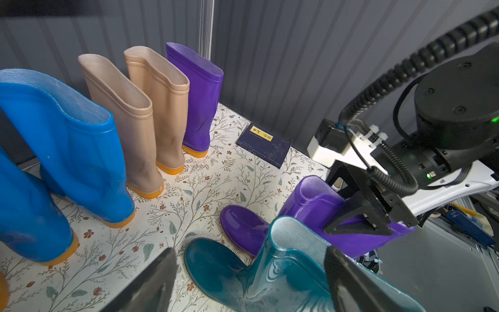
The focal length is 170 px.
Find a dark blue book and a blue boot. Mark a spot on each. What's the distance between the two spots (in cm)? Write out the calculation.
Dark blue book: pixel (260, 142), depth ≈ 67.0 cm
Blue boot: pixel (66, 128), depth ≈ 22.9 cm
Offset in the image plane ≈ 28.4 cm
Depth offset = 67.0 - 22.9 = 44.1 cm
Straight-line distance = sqrt(offset in the image plane^2 + depth offset^2) = sqrt(28.4^2 + 44.1^2) = 52.5 cm
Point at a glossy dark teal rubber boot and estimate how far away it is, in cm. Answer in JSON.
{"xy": [283, 283], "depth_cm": 19.9}
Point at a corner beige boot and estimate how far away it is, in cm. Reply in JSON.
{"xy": [115, 93], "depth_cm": 25.4}
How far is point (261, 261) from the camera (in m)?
0.19
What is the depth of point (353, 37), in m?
0.50
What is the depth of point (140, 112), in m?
0.25
